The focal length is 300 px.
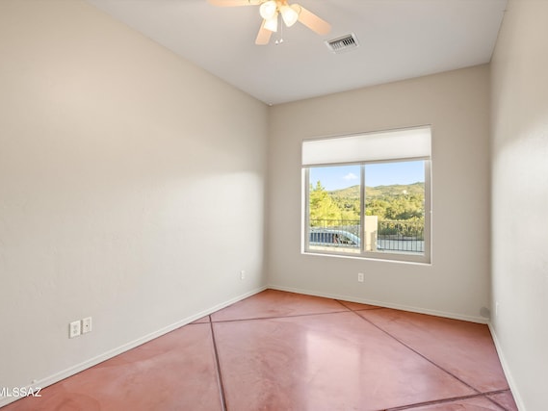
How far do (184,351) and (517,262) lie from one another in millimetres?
2799

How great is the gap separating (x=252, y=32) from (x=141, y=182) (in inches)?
72.6

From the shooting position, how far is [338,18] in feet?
8.93

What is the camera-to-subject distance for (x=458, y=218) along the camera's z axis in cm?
367

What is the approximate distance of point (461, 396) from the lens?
7.09ft

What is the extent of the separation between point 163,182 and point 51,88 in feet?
4.06

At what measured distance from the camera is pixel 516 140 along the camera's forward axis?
2185mm

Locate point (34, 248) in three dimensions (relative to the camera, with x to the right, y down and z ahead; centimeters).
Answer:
(-176, 32, 212)

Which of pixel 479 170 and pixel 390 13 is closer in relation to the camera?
pixel 390 13

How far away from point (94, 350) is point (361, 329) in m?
2.63

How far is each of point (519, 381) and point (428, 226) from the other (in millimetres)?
2163

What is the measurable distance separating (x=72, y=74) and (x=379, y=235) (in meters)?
4.00

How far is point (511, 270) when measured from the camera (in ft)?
7.66

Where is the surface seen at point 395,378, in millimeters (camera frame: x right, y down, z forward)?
(954, 1366, 2360)

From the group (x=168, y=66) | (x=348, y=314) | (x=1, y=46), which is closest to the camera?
(x=1, y=46)

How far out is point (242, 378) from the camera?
7.61 ft

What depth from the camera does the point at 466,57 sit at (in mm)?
3385

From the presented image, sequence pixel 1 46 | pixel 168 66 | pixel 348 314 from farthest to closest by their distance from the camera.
pixel 348 314 → pixel 168 66 → pixel 1 46

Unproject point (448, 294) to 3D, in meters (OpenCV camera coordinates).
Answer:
(2.15, 1.10, 3.72)

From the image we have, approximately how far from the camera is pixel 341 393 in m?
2.16

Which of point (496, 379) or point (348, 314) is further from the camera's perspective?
point (348, 314)

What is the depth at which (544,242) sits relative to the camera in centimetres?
158

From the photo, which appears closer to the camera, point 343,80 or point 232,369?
point 232,369
